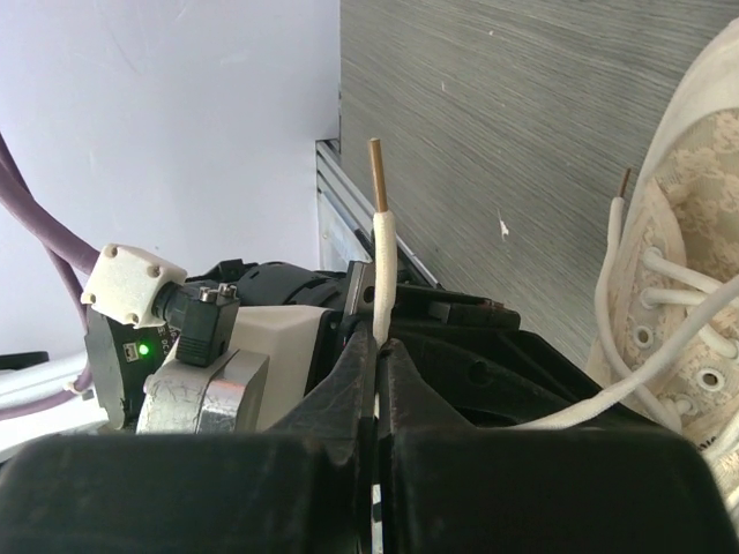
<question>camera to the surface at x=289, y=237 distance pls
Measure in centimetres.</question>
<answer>77.1 centimetres</answer>
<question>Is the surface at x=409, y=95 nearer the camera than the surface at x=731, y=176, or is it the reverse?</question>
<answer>The surface at x=731, y=176</answer>
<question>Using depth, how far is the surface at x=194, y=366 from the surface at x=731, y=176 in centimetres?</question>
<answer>17.7 centimetres</answer>
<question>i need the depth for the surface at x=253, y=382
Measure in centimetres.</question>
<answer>13.3 centimetres</answer>
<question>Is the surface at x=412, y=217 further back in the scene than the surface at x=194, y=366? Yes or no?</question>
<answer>Yes</answer>
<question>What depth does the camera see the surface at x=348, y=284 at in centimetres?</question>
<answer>17.2 centimetres</answer>
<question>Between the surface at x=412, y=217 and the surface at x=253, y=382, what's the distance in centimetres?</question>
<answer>36.4 centimetres</answer>
